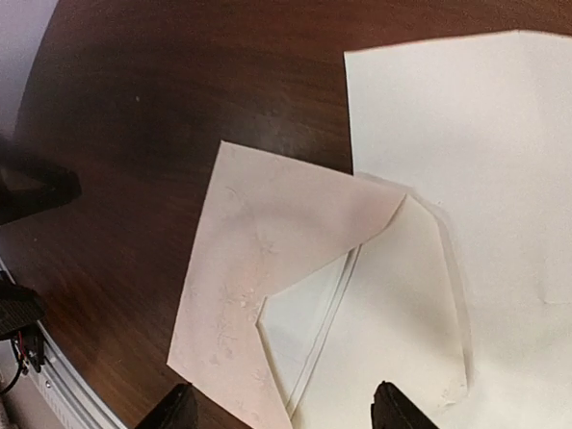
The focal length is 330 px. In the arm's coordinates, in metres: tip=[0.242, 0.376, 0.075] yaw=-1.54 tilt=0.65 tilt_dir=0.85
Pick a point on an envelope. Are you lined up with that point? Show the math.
Envelope: pixel (323, 293)
Where the gripper would land, going straight down: (351, 339)
Gap right in the picture ≈ -0.015 m
Gap up in the picture ≈ 0.022 m
Picture right, in the arm's axes = (cos(yaw), sin(yaw)) = (cos(-1.54), sin(-1.54)) = (0.031, -1.000)
Picture up, in the arm's axes = (-sin(yaw), cos(yaw)) = (1.000, 0.031)
Move = gap right × picture right + gap up × picture up = -0.015 × (0.031, -1.000) + 0.022 × (1.000, 0.031) = (0.022, 0.016) m
New position = tip + move = (0.242, 0.376) + (0.022, 0.016) = (0.264, 0.392) m
Distance to move = √(0.022² + 0.016²) = 0.027 m
Lined up (within 0.02 m)? 0.027 ≥ 0.02, so no
